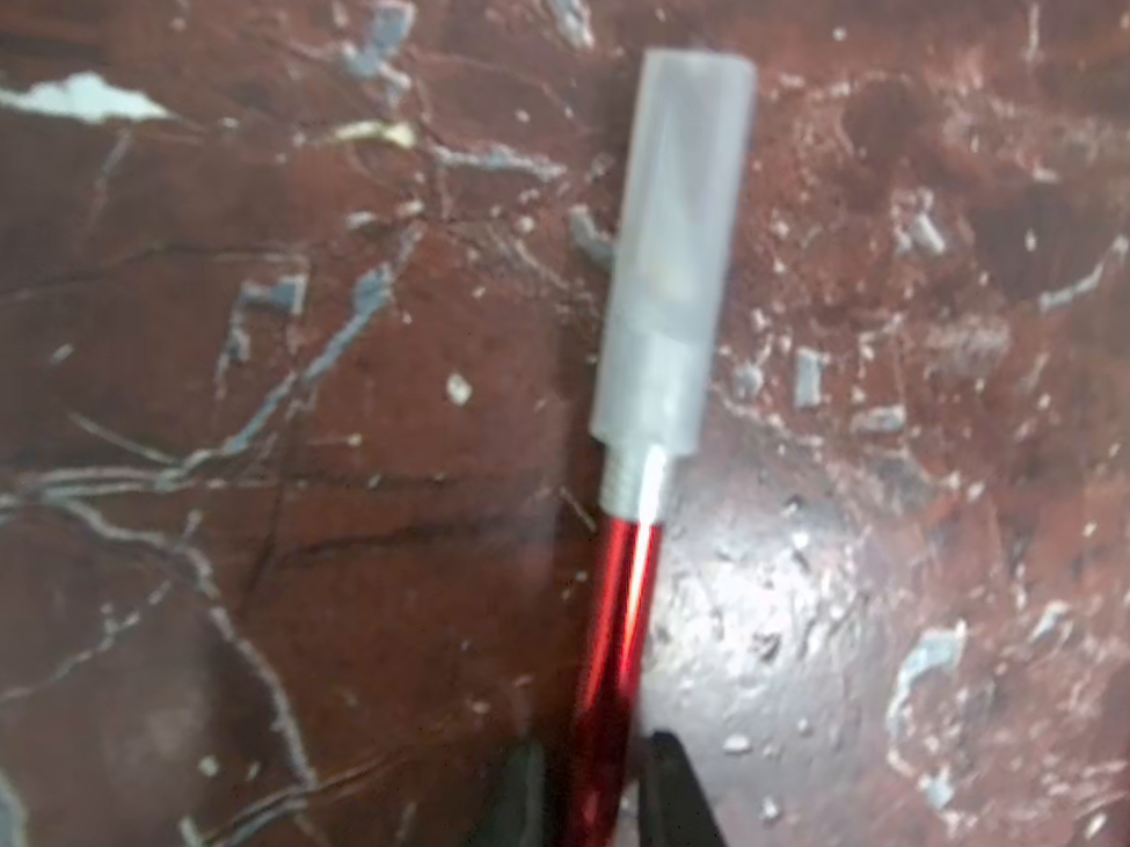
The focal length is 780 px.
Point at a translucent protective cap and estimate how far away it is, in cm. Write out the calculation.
Pixel: (697, 88)
Edges: (618, 244), (728, 260)
Size in the image = √((728 - 618)² + (260 - 244)²) = 111 px
Physical size ≈ 1.3 cm
Depth = focal length × physical size / size in the image = 780 × 1.3 / 111 = 9.1 cm
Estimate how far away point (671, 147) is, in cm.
8.6
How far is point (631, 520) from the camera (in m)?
0.091
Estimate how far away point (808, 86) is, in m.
0.096
